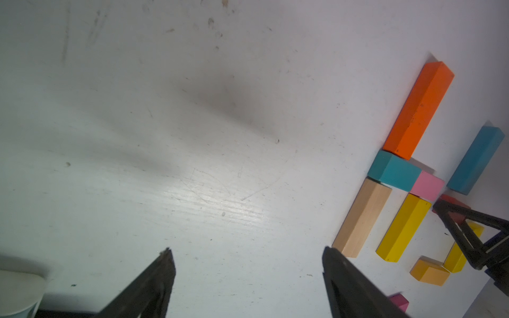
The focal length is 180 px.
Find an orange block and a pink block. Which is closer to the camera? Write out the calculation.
Orange block: at (435, 77), depth ≈ 16.7 cm
Pink block: at (428, 186), depth ≈ 21.6 cm
Comparison: 16.7 < 21.6
Closer: orange block
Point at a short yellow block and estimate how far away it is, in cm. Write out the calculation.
Location: (412, 211)
Edge pixels: (383, 259), (420, 198)
Span in the image = sqrt((420 - 383)^2 + (259 - 198)^2) = 71 px
Actual span ≈ 8.8 cm
Distance = focal length * actual span / span in the image = 180 * 8.8 / 71 = 22.3 cm
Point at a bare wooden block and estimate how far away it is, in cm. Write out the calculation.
Location: (373, 193)
Edge pixels: (348, 212), (373, 225)
Span in the image = sqrt((373 - 348)^2 + (225 - 212)^2) = 28 px
Actual span ≈ 3.2 cm
Distance = focal length * actual span / span in the image = 180 * 3.2 / 28 = 20.6 cm
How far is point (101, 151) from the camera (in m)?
0.117
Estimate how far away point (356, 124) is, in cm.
17.0
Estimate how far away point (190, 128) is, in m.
0.129
